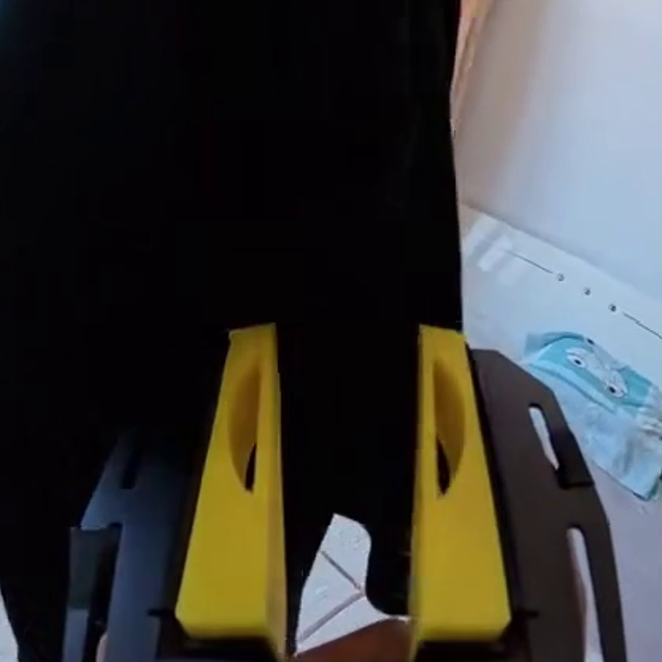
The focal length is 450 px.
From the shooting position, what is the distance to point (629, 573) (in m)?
0.87

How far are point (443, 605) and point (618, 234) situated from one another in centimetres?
196.2

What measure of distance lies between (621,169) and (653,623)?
5.312 feet

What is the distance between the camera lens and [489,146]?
6.177 feet

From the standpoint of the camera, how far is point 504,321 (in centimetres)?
189.9

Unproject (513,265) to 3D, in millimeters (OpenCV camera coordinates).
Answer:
(804, -302, 1877)

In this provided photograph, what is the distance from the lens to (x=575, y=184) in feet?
5.46

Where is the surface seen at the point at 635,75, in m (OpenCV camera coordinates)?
(1.191, -1.073, 1.393)

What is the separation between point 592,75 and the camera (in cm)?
150.8

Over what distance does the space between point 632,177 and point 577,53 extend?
0.58 metres

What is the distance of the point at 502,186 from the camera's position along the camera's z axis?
6.183ft

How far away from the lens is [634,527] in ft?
3.37

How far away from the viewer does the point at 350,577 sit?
0.75m

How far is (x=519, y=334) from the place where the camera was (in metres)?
1.85

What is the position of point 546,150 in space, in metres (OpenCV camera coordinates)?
(0.908, -0.799, 1.714)
